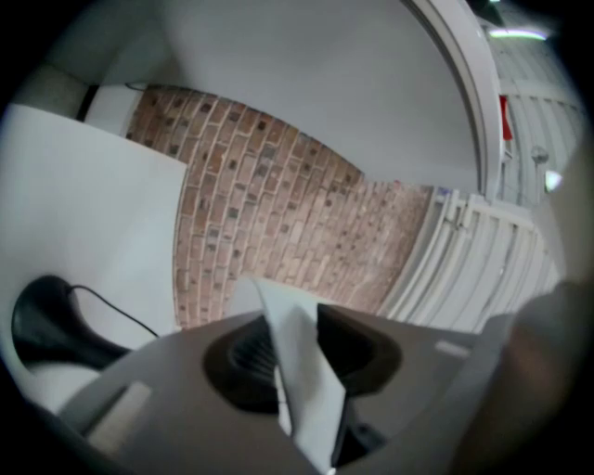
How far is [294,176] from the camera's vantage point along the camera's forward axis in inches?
22.22

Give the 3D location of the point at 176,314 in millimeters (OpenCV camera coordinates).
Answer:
(-641, 405, 547)

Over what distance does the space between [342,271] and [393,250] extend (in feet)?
1.79

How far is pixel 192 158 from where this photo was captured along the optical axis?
39.6 cm

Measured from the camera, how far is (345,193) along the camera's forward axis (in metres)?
0.68

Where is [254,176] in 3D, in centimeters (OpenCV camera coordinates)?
(-16.9, -23.7, 50.7)

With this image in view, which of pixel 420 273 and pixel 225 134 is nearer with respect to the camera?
pixel 225 134

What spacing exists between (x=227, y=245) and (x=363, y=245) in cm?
78.2

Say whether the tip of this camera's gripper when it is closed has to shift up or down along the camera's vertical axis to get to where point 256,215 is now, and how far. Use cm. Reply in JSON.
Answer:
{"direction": "up", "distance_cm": 14.4}

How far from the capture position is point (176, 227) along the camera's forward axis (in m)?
0.45

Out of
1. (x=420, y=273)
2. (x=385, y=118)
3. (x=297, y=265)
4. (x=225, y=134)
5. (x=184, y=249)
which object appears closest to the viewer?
(x=385, y=118)

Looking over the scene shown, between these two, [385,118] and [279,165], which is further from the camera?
[279,165]

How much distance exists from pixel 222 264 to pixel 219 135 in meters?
0.52

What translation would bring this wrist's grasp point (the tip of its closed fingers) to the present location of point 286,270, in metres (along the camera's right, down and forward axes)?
(-0.069, 0.115, 0.595)

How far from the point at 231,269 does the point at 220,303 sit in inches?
8.66

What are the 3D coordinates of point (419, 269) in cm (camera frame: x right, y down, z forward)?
(113.3, 29.8, 104.9)

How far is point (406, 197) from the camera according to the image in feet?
2.92

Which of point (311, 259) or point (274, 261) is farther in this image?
point (311, 259)

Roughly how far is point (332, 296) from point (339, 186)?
714 millimetres

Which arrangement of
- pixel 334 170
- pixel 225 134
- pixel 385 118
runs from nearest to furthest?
pixel 385 118 → pixel 225 134 → pixel 334 170

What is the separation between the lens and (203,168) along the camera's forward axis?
0.43 m

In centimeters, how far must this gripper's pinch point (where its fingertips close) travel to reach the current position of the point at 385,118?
39.3

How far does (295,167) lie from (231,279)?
22.95 inches

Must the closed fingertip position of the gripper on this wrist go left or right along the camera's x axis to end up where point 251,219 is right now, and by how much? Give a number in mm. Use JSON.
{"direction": "left", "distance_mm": 203}

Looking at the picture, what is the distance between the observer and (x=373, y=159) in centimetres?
44.7

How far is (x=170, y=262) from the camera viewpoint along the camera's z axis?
35.6cm

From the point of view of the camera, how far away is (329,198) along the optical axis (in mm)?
660
